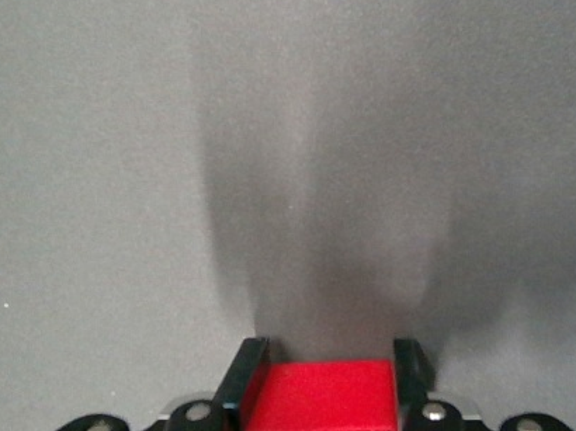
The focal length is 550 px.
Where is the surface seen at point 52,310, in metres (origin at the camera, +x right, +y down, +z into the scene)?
(-0.071, 0.029, 0.177)

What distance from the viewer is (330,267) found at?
0.152 meters

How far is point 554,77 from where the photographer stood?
127mm

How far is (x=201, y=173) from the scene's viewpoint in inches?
6.12

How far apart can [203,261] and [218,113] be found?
43 millimetres

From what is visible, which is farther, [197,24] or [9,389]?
[9,389]

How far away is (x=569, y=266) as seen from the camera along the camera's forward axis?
0.136m

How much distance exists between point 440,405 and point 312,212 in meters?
0.059

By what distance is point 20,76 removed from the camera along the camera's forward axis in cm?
16.2

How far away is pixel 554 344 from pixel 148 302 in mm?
116

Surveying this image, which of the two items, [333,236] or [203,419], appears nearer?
[203,419]

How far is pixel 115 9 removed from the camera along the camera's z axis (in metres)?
0.151

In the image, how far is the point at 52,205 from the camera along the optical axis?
169 millimetres

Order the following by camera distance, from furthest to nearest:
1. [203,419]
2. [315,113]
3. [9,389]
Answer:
[9,389] > [315,113] > [203,419]

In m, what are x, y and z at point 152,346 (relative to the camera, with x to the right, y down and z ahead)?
(-0.040, 0.039, 0.171)

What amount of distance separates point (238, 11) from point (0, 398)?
0.473 ft

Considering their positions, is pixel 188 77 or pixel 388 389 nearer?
pixel 388 389

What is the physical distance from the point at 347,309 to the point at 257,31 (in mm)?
80

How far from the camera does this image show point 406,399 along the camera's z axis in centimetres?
12.5

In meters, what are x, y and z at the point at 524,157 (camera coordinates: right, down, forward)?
(0.061, -0.015, 0.133)

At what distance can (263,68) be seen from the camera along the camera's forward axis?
0.475ft

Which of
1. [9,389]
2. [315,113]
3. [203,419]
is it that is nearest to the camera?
[203,419]
